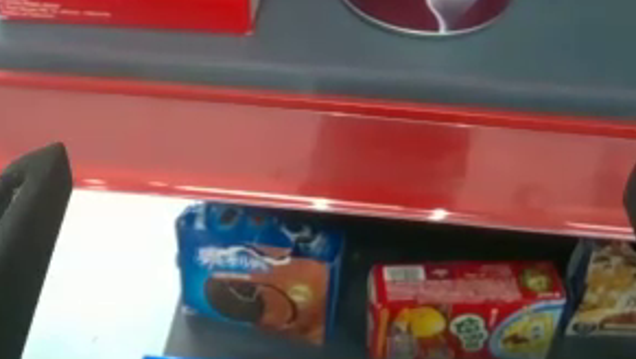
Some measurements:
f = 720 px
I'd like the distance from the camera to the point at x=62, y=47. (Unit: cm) Roughly 24.0 cm
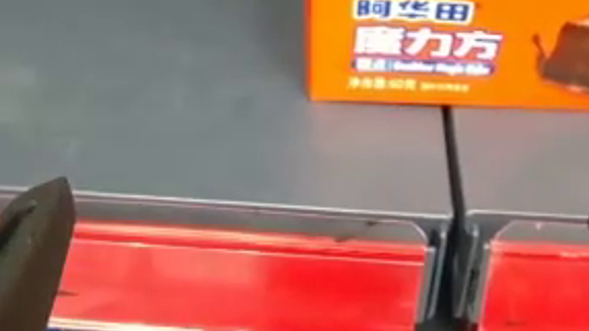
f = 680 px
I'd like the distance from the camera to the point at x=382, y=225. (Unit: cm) Roughly 23.1 cm
